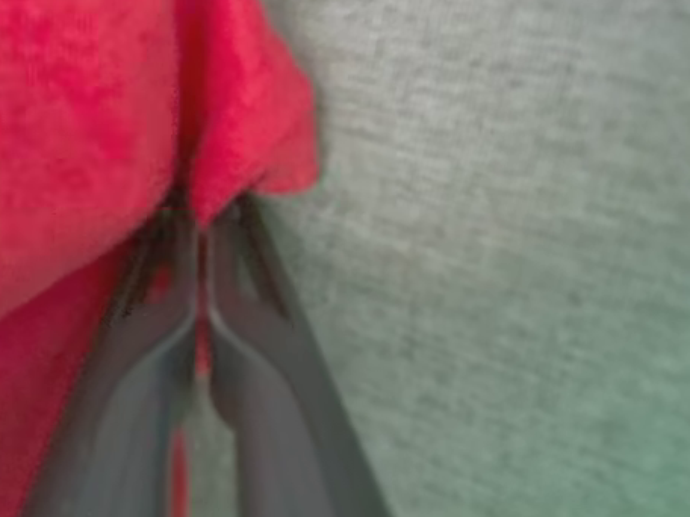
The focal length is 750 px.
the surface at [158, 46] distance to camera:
7.7 cm
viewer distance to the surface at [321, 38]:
8.6 cm
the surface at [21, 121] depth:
7.4 cm
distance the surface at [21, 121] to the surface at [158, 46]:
1.7 cm
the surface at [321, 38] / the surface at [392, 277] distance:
2.9 cm
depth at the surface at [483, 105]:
8.5 cm
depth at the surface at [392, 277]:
9.1 cm
